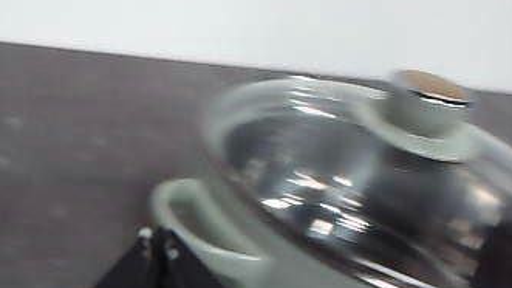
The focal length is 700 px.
[request] Does aligning the hand with the pot at (372,223) involve moving right?
[reply] yep
[request] With 62 centimeters more along my pointing direction, would I still be short of the pot at (372,223)?
[reply] nope
[request] Tell me the sideways distance I'd have to cover to line up with the lid at (461,195).
[reply] right: 20.6 centimeters
